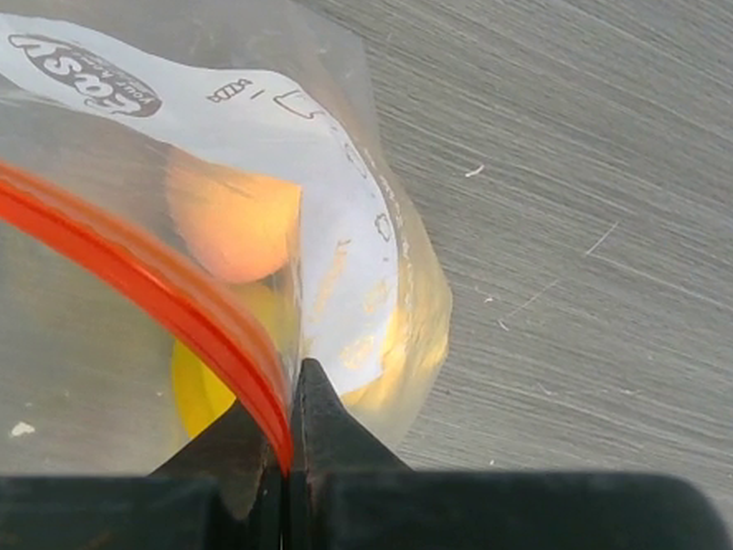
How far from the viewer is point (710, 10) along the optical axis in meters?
0.416

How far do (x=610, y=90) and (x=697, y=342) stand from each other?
0.557 feet

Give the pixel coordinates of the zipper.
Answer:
[94,243]

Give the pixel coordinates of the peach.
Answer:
(233, 220)

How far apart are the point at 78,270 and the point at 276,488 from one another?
25.8 cm

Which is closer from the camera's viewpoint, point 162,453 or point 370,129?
point 162,453

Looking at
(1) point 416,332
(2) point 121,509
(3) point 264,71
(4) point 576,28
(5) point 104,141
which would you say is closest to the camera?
(2) point 121,509

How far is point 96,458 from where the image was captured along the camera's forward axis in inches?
12.29

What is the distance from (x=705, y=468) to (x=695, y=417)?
0.037m

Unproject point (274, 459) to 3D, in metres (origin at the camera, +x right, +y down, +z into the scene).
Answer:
(-0.013, 0.026, 0.088)

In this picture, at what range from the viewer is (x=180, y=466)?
83 millimetres

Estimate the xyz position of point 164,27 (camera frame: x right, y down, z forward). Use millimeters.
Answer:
(-100, -123, 315)

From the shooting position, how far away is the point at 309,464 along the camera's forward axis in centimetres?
8.4

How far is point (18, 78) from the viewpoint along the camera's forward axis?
0.297 m

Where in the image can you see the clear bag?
(340, 255)

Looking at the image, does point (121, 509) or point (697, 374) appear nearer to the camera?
point (121, 509)

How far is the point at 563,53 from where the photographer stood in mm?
385

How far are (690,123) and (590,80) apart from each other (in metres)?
0.076

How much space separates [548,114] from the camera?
0.385 m

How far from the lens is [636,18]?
0.400 m
